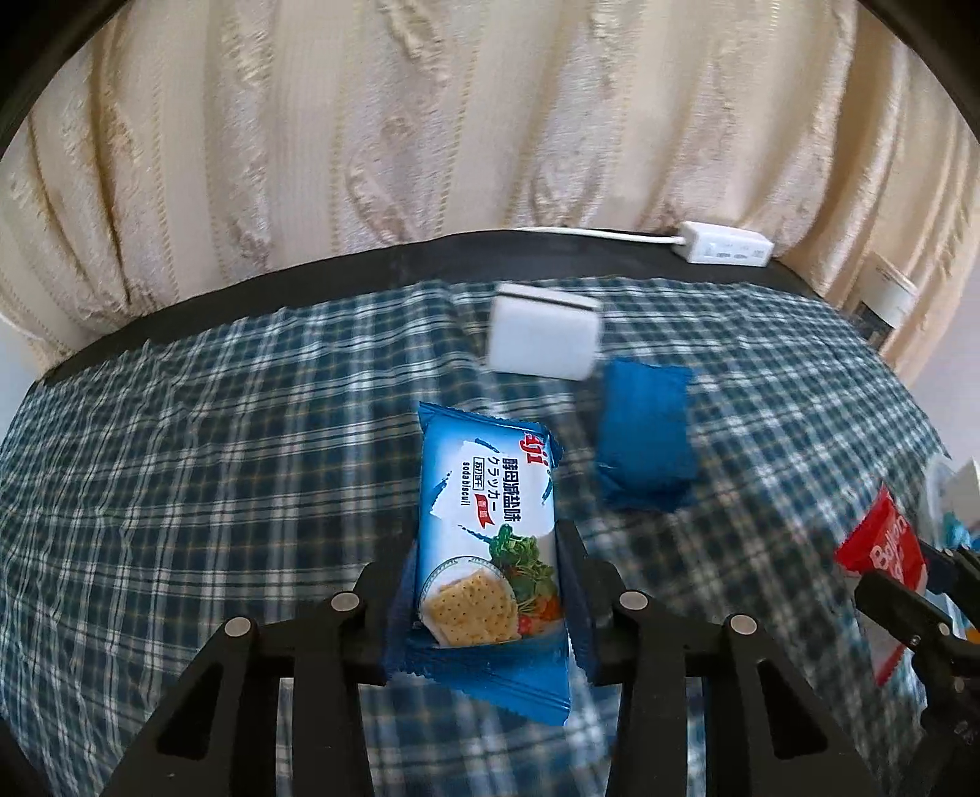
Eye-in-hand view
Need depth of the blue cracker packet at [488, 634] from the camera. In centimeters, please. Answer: Around 9.5 cm
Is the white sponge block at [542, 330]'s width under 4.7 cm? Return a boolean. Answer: False
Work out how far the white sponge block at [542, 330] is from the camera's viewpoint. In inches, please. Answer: Around 7.8 in
